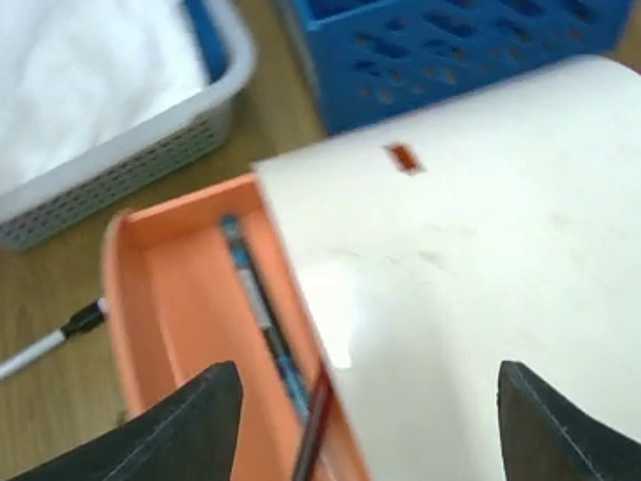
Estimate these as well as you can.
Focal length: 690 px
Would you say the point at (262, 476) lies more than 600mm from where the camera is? no
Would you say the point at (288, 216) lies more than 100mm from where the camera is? yes
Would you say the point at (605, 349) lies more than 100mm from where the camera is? yes
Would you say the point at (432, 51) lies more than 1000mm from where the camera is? no
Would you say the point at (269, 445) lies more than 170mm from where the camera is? yes
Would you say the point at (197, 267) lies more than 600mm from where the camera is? no
